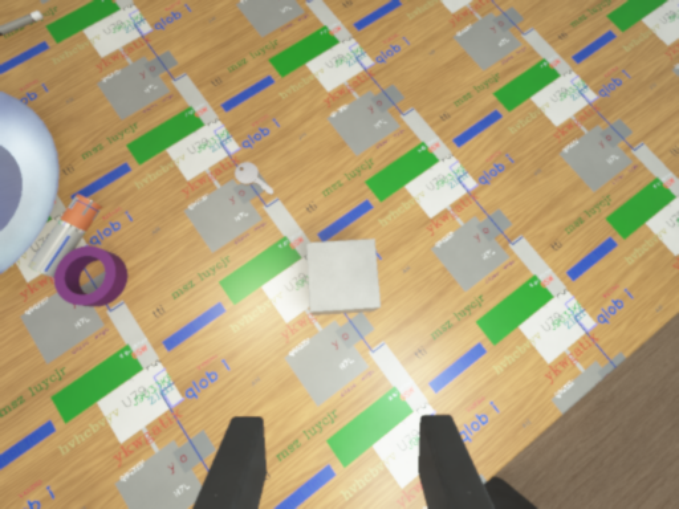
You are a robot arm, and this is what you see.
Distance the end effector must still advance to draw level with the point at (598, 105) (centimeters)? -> 31.4cm
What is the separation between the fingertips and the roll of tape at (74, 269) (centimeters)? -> 31.6cm
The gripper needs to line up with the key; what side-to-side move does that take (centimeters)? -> left by 8.0cm
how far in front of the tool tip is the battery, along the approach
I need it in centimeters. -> 22.8cm
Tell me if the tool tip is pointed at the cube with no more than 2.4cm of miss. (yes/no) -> yes
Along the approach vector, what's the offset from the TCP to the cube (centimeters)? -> 18.7cm
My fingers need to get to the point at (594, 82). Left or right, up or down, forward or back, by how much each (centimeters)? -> right by 25.4cm / up by 15.1cm / forward by 32.4cm
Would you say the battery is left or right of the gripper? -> left
